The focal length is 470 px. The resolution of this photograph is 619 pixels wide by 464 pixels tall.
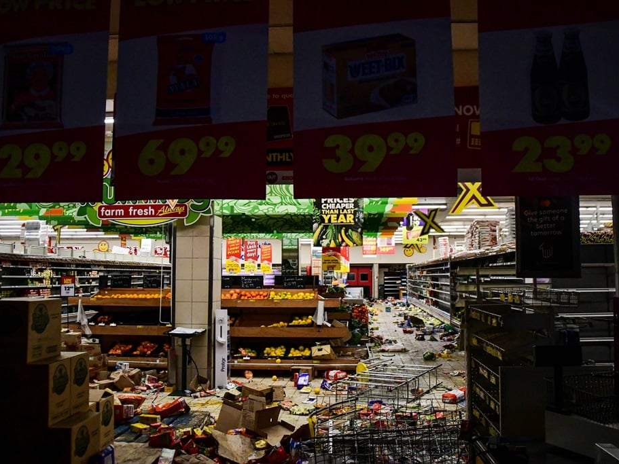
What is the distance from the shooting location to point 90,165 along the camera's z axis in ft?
8.60

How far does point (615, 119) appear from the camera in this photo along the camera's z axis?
246 cm

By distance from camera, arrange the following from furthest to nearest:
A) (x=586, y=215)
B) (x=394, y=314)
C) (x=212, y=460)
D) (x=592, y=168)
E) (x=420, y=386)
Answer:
(x=394, y=314)
(x=586, y=215)
(x=420, y=386)
(x=212, y=460)
(x=592, y=168)

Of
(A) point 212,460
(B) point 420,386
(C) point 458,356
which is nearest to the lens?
(A) point 212,460

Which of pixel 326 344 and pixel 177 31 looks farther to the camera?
pixel 326 344

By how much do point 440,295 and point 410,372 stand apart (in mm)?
12515

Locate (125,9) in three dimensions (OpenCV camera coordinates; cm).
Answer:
(-106, -128, 270)

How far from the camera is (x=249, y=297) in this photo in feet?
33.8

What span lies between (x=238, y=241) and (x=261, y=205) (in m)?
5.58

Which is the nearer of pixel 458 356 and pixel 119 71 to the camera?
pixel 119 71

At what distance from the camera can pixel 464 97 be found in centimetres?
357

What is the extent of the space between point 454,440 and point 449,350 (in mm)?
9403

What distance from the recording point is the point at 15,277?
43.0ft

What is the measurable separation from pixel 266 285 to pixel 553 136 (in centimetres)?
1019

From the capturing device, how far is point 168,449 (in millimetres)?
4828

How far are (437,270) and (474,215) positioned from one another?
2942 mm

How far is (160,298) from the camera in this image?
31.7 ft

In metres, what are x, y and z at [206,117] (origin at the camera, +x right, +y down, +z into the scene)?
(-0.56, -0.62, 2.57)

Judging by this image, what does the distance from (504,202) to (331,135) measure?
1535 cm

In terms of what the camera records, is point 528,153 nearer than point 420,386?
Yes

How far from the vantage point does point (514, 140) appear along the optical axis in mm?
2460

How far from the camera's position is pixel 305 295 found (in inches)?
411

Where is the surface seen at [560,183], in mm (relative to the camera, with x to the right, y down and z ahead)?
(1267, -246, 2400)
